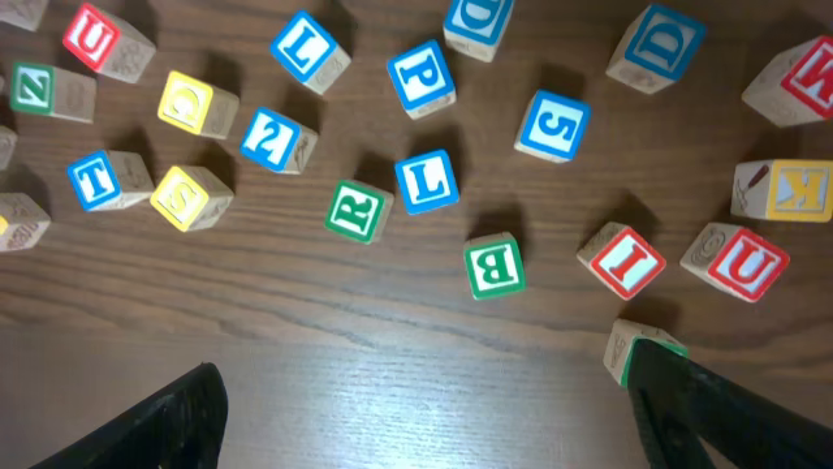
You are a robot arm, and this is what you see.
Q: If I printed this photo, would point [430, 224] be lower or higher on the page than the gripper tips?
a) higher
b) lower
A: a) higher
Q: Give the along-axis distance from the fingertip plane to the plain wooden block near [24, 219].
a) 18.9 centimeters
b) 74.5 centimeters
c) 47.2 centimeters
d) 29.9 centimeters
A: a) 18.9 centimeters
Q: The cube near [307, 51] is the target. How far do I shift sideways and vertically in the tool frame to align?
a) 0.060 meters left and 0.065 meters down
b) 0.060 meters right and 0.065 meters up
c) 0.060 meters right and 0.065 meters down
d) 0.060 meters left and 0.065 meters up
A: d) 0.060 meters left and 0.065 meters up
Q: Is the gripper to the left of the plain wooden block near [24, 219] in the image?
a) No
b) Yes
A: a) No
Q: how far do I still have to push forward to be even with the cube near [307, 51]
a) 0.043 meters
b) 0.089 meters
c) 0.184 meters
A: c) 0.184 meters
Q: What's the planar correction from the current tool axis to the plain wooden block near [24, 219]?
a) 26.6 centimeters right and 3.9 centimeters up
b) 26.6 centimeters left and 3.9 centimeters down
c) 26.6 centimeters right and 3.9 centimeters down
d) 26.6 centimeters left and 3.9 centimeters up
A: b) 26.6 centimeters left and 3.9 centimeters down
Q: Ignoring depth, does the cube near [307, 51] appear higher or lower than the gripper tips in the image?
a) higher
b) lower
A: a) higher
